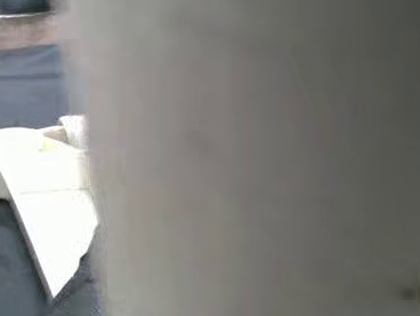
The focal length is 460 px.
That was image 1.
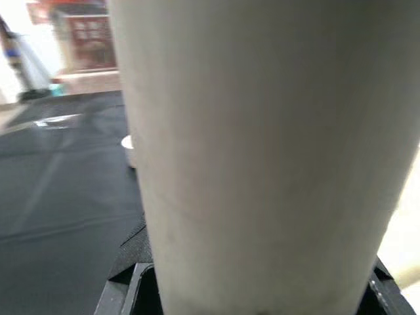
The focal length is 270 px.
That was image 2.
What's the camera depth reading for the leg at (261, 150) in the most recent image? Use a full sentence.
The photo places the leg at (261, 150) in the most recent image at a depth of 1.7 inches.

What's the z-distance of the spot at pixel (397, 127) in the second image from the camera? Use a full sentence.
The scene depth at the spot at pixel (397, 127) in the second image is 1.7 inches.

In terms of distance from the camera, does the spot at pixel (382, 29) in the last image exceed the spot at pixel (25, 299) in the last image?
no

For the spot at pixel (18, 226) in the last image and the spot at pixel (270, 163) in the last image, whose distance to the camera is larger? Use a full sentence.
Between the spot at pixel (18, 226) in the last image and the spot at pixel (270, 163) in the last image, the one lying at greater depth is the spot at pixel (18, 226) in the last image.

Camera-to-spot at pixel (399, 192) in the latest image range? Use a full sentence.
Measured from the camera, the spot at pixel (399, 192) in the latest image is 2.1 inches away.

